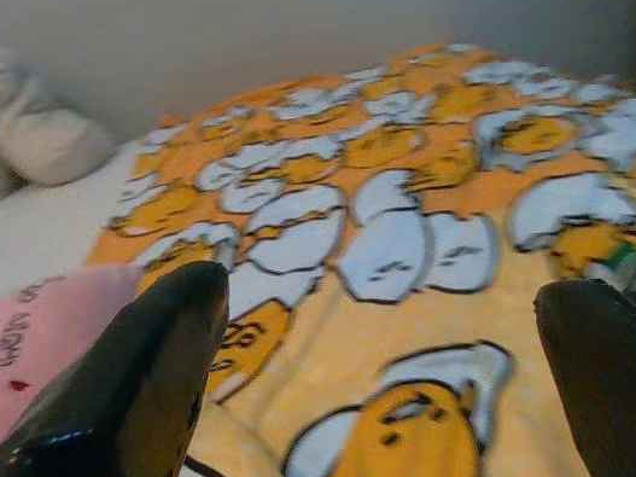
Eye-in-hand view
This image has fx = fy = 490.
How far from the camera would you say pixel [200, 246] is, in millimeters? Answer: 667 millimeters.
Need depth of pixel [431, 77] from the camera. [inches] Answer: 39.3 inches.
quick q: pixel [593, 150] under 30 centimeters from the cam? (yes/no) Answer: No.
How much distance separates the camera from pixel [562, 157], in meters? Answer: 0.588 meters.
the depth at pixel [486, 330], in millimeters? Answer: 399 millimeters.
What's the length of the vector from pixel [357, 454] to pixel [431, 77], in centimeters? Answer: 84.2 centimeters.
